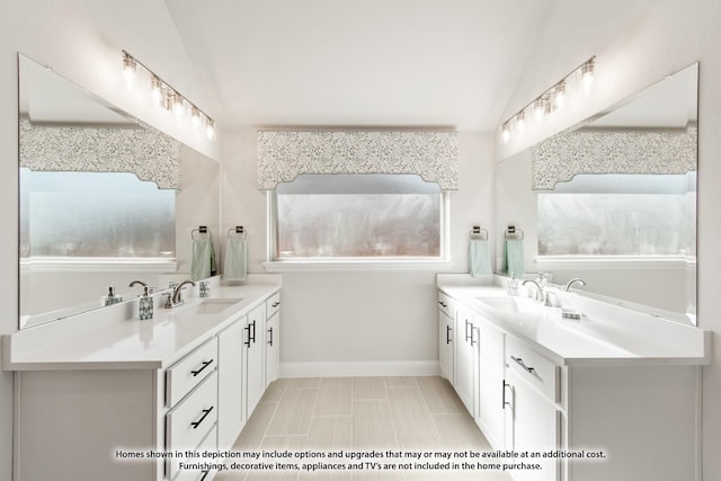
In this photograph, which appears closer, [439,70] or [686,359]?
[686,359]

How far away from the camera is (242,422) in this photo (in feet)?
7.95

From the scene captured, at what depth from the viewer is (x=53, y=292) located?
162 centimetres

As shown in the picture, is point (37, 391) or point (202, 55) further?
point (202, 55)

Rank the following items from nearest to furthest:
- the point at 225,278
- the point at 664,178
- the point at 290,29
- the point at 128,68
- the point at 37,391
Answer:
the point at 37,391, the point at 664,178, the point at 128,68, the point at 290,29, the point at 225,278

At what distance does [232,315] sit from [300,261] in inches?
56.1

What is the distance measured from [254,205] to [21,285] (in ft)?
7.06

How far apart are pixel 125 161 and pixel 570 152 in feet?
8.42

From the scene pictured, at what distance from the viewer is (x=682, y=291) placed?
61.4 inches

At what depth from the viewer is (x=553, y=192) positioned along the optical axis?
2518mm

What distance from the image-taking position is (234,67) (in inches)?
113

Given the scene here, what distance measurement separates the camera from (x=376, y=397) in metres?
3.07

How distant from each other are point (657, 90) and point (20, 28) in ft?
8.56

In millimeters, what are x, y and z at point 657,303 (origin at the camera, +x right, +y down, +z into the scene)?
(1289, 274, 1675)

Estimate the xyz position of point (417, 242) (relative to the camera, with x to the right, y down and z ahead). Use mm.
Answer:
(546, 22, 3703)

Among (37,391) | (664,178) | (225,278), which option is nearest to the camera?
(37,391)

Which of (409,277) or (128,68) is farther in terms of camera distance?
(409,277)

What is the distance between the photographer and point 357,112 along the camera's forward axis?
3.29m

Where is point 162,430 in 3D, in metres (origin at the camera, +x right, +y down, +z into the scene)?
(-0.72, 0.70, 1.41)

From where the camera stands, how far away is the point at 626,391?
146cm

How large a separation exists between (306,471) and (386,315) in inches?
63.8

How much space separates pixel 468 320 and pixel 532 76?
1.85 metres

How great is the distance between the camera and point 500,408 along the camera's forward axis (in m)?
2.10
